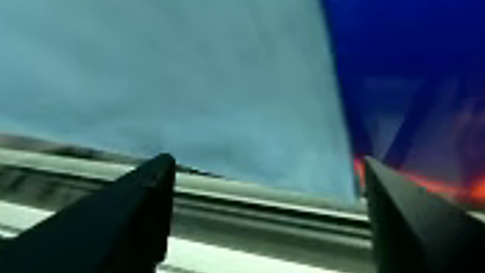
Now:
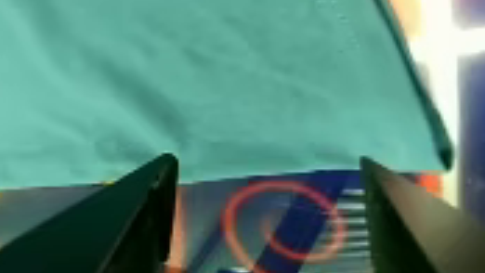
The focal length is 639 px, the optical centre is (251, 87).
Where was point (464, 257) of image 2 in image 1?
on the gripper
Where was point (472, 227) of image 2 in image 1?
on the gripper
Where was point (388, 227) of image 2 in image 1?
on the gripper
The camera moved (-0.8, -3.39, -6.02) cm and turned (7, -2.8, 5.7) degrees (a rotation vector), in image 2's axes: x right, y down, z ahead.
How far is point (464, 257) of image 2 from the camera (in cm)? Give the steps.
Same point in image 1: it moves with the camera, so can't triangulate
Estimated depth ≈ 11.0 cm
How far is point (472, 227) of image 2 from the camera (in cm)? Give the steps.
Same point in image 1: it moves with the camera, so can't triangulate
Estimated depth ≈ 12.2 cm
